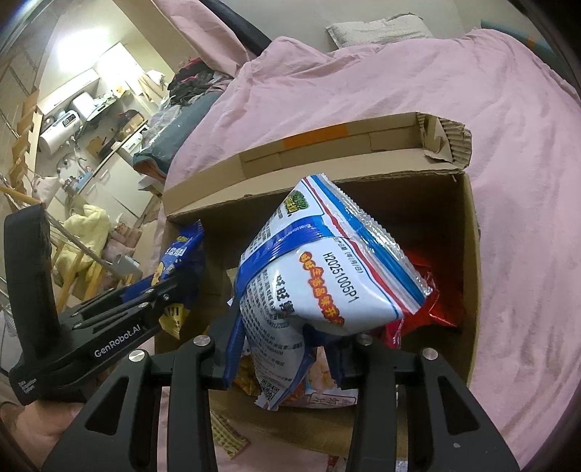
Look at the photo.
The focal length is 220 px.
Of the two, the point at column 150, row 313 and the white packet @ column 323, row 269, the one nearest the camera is the white packet @ column 323, row 269.
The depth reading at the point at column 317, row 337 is 7.6 centimetres.
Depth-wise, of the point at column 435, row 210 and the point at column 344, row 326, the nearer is the point at column 344, row 326.
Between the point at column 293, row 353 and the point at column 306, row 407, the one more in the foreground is the point at column 293, row 353.
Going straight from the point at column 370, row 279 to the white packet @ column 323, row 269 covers 1.5 centimetres.
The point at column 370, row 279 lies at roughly 6.4 centimetres from the camera.
